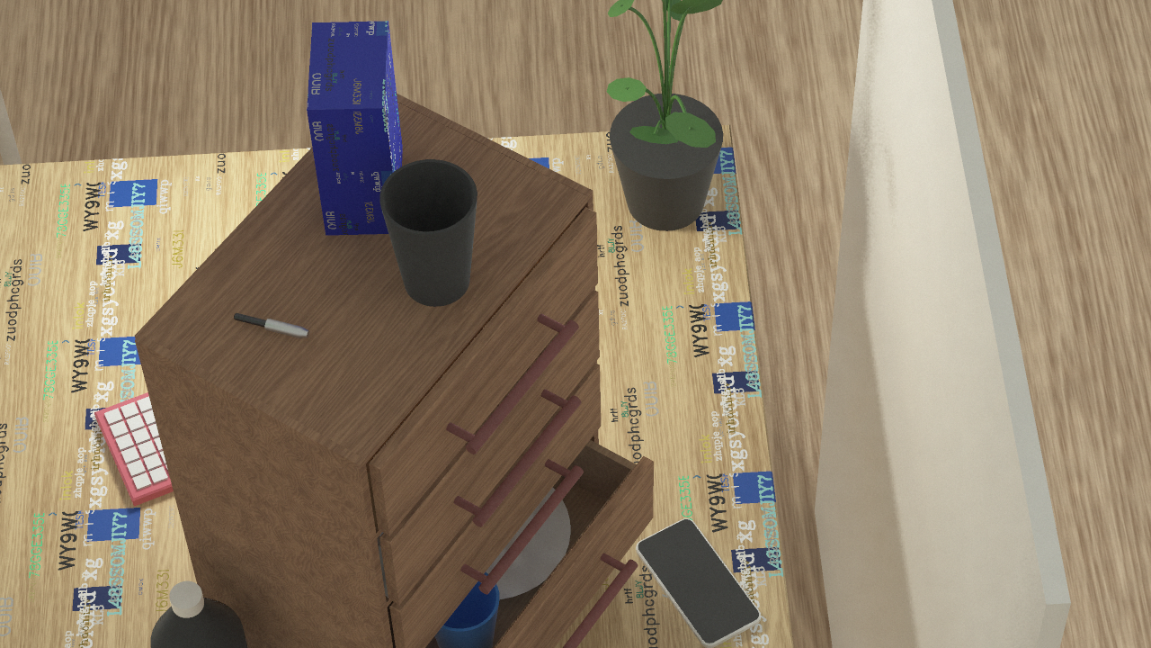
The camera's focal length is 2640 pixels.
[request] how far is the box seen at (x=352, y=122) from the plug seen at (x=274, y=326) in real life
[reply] 0.19 m or so.
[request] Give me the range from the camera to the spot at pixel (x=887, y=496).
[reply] 3.06 m.
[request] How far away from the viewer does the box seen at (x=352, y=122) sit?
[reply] Maybe 2.21 m.
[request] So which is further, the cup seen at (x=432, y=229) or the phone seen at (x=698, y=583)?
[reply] I think the phone.
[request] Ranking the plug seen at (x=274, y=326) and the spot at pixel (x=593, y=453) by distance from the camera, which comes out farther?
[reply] My answer is the spot at pixel (x=593, y=453).
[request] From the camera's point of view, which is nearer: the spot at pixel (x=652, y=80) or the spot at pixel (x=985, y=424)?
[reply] The spot at pixel (x=985, y=424) sits closer.
